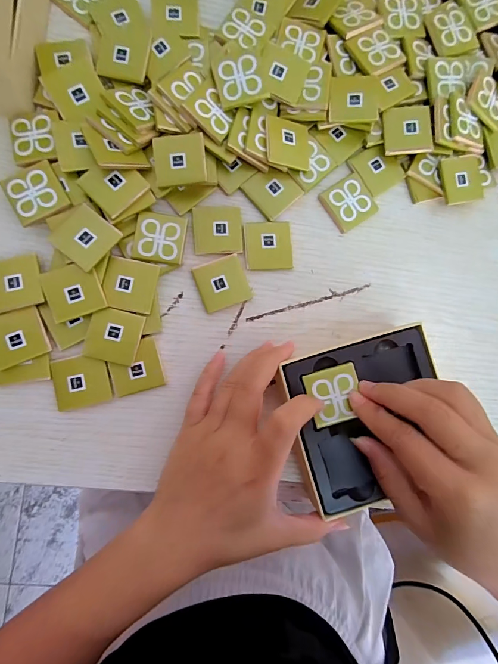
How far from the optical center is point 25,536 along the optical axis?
868mm

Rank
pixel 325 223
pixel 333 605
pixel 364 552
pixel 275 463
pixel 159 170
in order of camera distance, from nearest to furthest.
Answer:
pixel 275 463, pixel 159 170, pixel 325 223, pixel 333 605, pixel 364 552

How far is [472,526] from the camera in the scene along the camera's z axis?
0.166m

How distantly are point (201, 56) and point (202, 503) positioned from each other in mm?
313

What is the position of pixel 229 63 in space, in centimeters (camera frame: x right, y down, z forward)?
(-1.4, -19.2, 24.1)

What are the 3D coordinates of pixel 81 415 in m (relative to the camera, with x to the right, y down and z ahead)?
(-0.118, 0.059, 0.237)

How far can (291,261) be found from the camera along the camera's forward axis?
25.8 centimetres

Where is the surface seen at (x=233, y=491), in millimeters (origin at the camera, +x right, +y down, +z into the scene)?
(-9, 93, 197)

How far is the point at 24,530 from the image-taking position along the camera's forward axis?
0.870 metres

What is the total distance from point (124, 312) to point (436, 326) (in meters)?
0.241

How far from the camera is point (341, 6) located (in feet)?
0.880

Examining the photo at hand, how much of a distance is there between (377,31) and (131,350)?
31.1 cm

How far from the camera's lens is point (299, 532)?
213 millimetres

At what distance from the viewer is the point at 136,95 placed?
0.243 metres

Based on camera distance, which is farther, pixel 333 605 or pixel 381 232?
pixel 333 605

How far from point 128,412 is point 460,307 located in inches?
10.70

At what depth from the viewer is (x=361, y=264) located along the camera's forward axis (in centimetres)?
26.8

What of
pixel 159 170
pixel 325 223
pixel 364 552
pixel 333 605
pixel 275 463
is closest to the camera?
pixel 275 463

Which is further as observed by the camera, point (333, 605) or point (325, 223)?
point (333, 605)

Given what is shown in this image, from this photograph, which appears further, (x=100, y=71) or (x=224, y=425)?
(x=100, y=71)

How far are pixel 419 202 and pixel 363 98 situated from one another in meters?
0.090

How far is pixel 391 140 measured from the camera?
0.859ft

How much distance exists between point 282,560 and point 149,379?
9.63 inches
